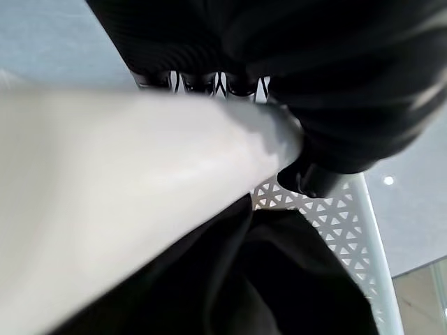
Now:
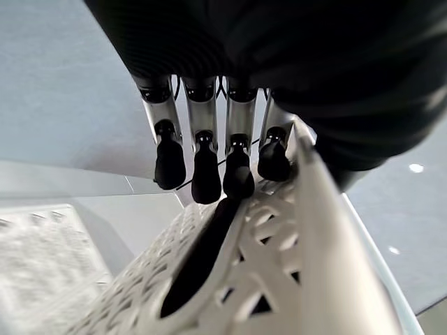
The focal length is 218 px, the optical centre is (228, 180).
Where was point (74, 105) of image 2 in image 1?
[88, 56]
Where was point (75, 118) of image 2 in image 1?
[87, 69]
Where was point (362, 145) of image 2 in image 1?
on the gripper
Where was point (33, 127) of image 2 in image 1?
[45, 69]
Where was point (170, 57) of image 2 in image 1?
on the gripper
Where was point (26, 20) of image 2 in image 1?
out of view
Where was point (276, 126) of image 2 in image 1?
moved
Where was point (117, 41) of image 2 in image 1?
on the gripper
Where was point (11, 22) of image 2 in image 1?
out of view
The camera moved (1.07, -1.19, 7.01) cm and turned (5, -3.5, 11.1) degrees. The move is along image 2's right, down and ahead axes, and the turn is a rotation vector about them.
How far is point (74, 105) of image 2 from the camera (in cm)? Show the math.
Same point in image 1: (88, 56)
Lens distortion: small
With the camera's turn undone = (88, 56) rotated by (-5, 3.5, -11.1) degrees = (93, 109)
Shift in x = 93 - 74 = 19 px
Pixels from centre = 93 - 228 = -135 px
Depth = (focal length · move right - pixels from centre · move ahead) / shift = (218 · 1.07 - (-135) · 7.01) / 19 = (233.26 - (-946.35)) / 19 = 1179.61 / 19 = 62.1 cm
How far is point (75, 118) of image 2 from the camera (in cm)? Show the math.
Same point in image 1: (87, 69)
Lens distortion: small
With the camera's turn undone = (87, 69) rotated by (-5, 3.5, -11.1) degrees = (94, 121)
Shift in x = 94 - 75 = 19 px
Pixels from centre = 94 - 228 = -134 px
Depth = (focal length · move right - pixels from centre · move ahead) / shift = (218 · 1.07 - (-134) · 7.01) / 19 = (233.26 - (-939.34)) / 19 = 1172.6 / 19 = 61.7 cm
